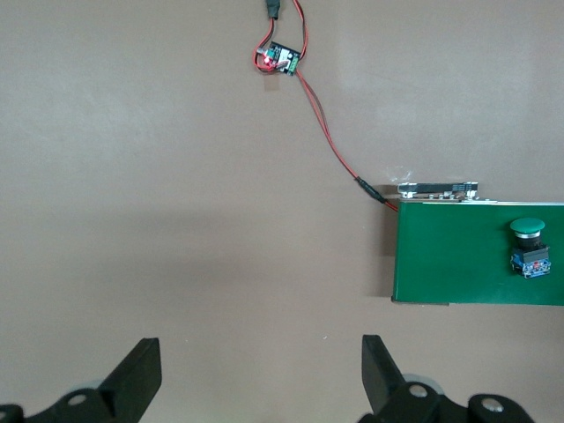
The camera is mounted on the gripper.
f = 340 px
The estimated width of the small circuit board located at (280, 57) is 3.3 cm.
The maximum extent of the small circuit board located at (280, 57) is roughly 5.2 cm.
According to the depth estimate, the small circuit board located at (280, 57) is 51.0 cm from the camera.
